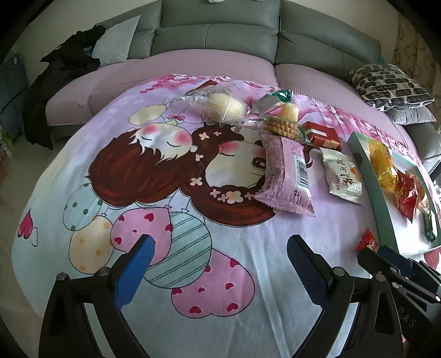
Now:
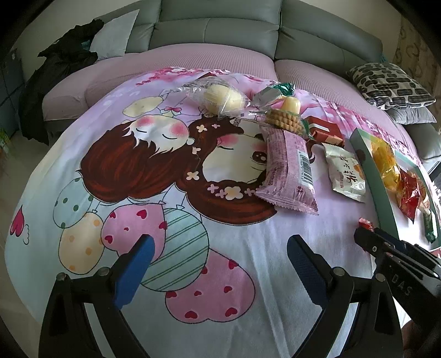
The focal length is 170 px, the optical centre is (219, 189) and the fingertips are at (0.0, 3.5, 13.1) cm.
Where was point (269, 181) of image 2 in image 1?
[267, 185]
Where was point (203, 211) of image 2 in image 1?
[206, 214]
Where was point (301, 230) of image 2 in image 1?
[298, 232]
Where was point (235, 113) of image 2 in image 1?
[236, 120]
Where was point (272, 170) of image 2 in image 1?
[270, 175]
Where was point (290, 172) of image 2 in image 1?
[287, 177]
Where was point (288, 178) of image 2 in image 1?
[285, 182]
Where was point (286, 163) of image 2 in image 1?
[283, 168]
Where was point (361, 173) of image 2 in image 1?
[358, 176]
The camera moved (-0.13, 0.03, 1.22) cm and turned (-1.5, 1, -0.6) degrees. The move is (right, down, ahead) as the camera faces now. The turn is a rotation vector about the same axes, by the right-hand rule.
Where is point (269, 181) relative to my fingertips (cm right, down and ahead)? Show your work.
Same point in image 1: (267, 185)
Lens distortion: small
With the camera's turn undone = (267, 185) rotated by (1.5, -1, 0.6) degrees = (264, 181)
Disparity in x = 264 - 269 = -5 px, too small to triangulate
Depth by eye ≈ 14.6 cm
Right of the camera = (x - centre x) · depth / focal length = (269 - 219) · 14.6 / 170 = 4.3 cm
Down from the camera = (y - centre y) · depth / focal length = (181 - 189) · 14.6 / 170 = -0.7 cm
Offset = (right, down, depth) - fingertips = (4.3, -0.7, 14.6) - (0.0, 3.5, 13.1) = (4.3, -4.2, 1.5) cm
Is that point where the fingertips would close? no
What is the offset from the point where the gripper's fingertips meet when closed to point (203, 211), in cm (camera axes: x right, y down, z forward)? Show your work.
Same point in image 1: (206, 214)
Lens distortion: small
With the camera's turn undone = (206, 214) rotated by (1.5, -1, 0.6) degrees = (203, 209)
Disparity in y = 209 - 211 = -2 px, too small to triangulate
Depth by eye ≈ 14.9 cm
Right of the camera = (x - centre x) · depth / focal length = (203 - 219) · 14.9 / 170 = -1.4 cm
Down from the camera = (y - centre y) · depth / focal length = (211 - 189) · 14.9 / 170 = 1.9 cm
Offset = (right, down, depth) - fingertips = (-1.4, 1.9, 14.9) - (0.0, 3.5, 13.1) = (-1.4, -1.6, 1.8) cm
Is that point where the fingertips would close? no
